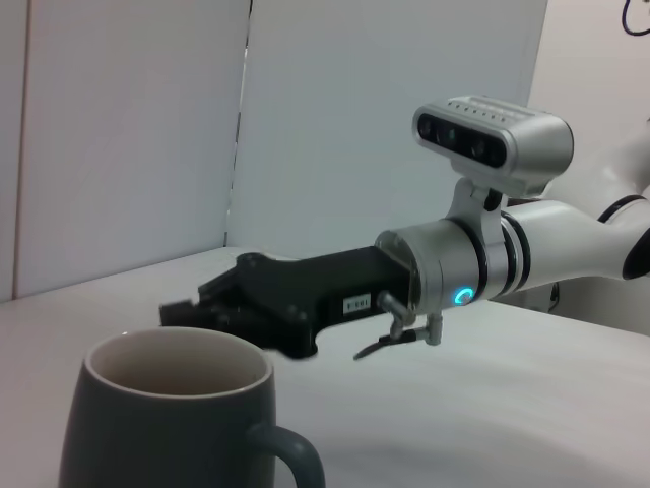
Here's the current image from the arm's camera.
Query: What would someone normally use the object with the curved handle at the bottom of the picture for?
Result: It's a mug, normally used for drinking hot drinks like coffee or tea.
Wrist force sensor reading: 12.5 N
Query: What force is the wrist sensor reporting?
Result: 12.5 N
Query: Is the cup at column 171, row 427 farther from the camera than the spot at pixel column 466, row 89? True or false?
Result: False
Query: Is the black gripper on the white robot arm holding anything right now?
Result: It doesn't appear to be holding anything, though its tip is partly hidden behind the mug's rim.
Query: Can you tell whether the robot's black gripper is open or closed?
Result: It's hard to tell, because the gripper's tip is blurry and partly hidden.
